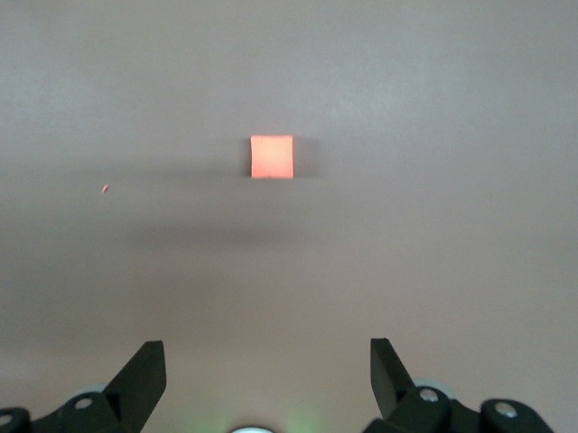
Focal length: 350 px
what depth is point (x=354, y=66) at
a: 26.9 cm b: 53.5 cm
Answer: b: 53.5 cm
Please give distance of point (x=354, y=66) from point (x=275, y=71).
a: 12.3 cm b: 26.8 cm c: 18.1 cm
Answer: a: 12.3 cm
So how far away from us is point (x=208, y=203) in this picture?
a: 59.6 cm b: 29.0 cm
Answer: a: 59.6 cm
